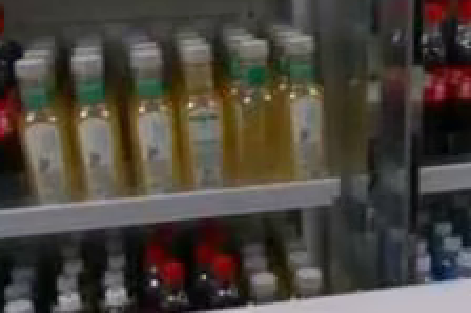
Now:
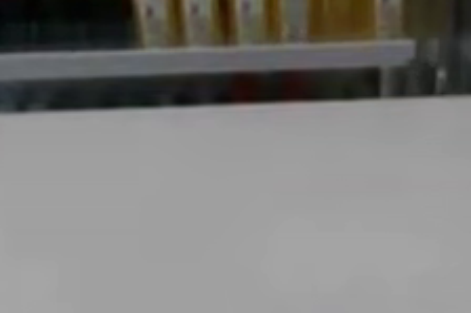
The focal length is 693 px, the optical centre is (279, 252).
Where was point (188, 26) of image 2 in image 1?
[89, 177]
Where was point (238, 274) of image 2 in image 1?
out of view
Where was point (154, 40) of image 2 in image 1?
[51, 194]
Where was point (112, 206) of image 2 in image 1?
out of view
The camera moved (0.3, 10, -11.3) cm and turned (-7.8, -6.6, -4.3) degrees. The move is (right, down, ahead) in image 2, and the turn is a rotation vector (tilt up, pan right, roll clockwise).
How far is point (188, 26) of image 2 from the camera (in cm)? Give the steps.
Match in image 1: (89, 177)
Lens distortion: small
Corrected for the turn = (89, 177) rotated by (7.8, 6.6, 4.3) degrees = (179, 71)
Parallax in y = 71 - 26 = 45 px
Pixels from centre = 71 - 252 = -181 px
Depth = (focal length * move down - pixels from centre * move ahead) / parallax = (693 * 10 - (-181) * (-11.3)) / 45 = (6930 - 2045.3) / 45 = 4884.7 / 45 = 108.5 cm
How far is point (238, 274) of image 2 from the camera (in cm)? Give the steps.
Match in image 1: out of view, so can't triangulate
Depth by eye ~ 35.8 cm
